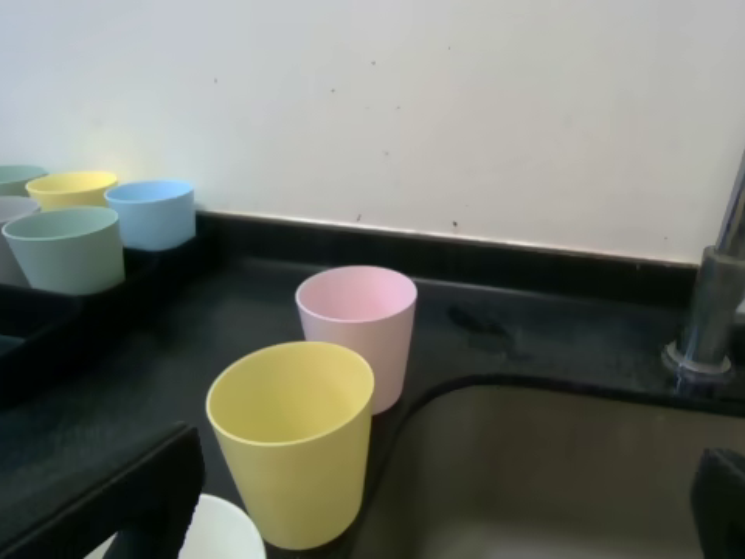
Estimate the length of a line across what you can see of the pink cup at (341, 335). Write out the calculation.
Physical size ≈ 6.6 cm
Edge pixels: (304, 330), (408, 345)
Apparent size = √((408 − 304)² + (345 − 330)²) = 105 px
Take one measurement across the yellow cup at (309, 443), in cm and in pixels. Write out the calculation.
Physical size ≈ 10.1 cm
Edge pixels: (271, 347), (344, 530)
Apparent size = √((344 − 271)² + (530 − 347)²) = 197 px
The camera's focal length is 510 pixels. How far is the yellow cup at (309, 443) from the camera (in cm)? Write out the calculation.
Depth = focal length × physical size / apparent size = 510 × 10.1 / 197 = 26.1 cm
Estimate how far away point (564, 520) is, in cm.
32.6
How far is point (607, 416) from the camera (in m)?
0.38
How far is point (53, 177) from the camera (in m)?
0.51
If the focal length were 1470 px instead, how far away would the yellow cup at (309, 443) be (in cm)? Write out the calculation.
Depth = focal length × physical size / apparent size = 1470 × 10.1 / 197 = 75.4 cm
